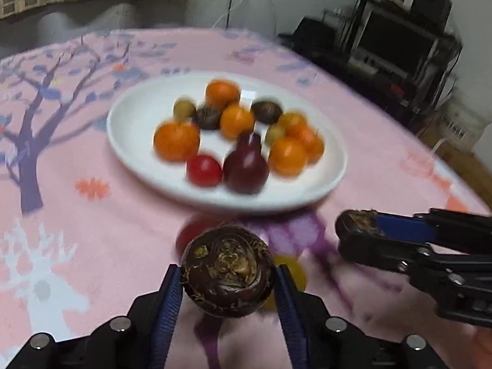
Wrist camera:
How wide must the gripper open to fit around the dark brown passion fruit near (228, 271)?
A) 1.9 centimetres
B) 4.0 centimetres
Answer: B)
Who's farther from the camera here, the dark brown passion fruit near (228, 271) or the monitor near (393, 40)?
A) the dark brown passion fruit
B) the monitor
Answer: B)
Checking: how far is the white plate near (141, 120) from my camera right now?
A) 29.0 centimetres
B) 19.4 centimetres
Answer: A)
